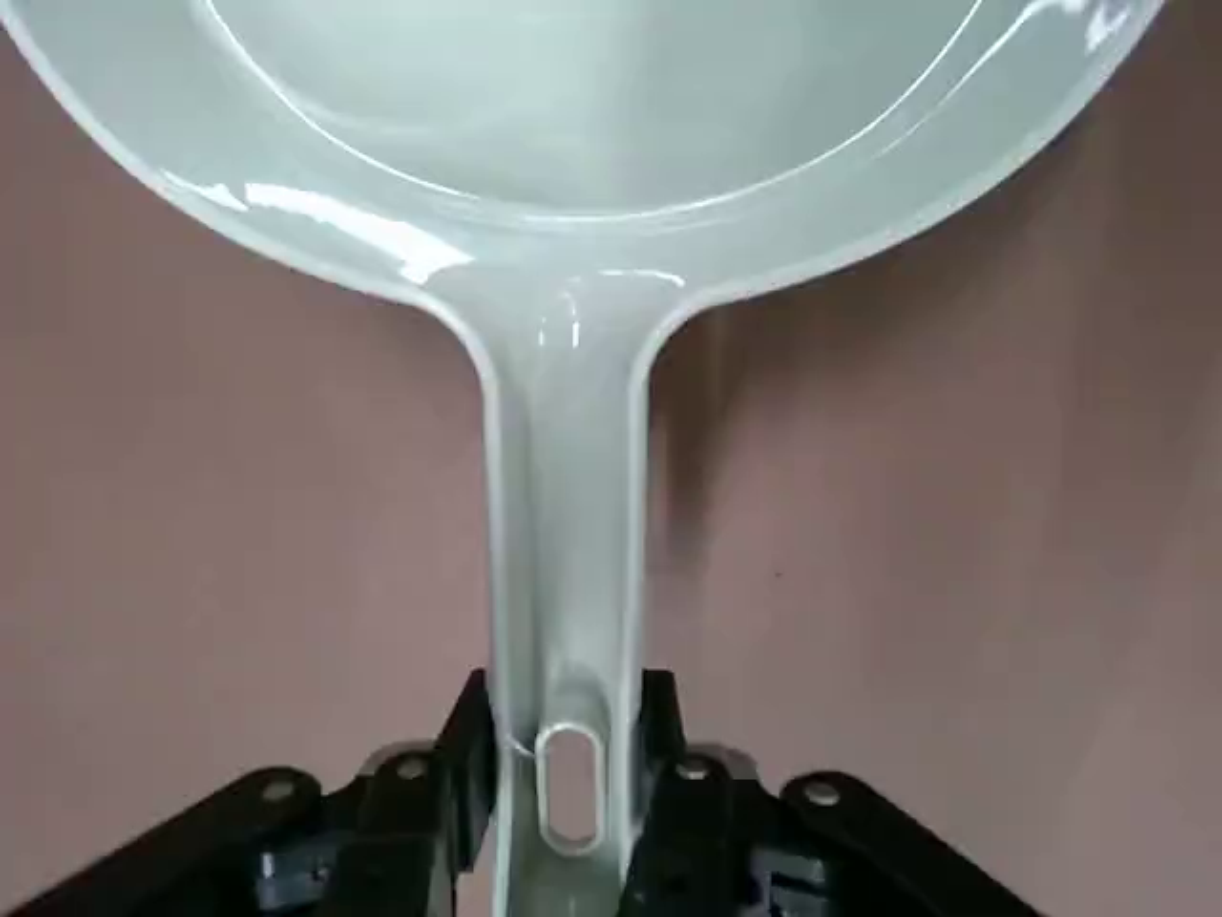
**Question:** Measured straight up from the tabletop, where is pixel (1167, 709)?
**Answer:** 0.0 cm

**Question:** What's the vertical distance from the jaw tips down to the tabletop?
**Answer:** 7.4 cm

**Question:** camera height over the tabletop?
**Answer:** 20.2 cm

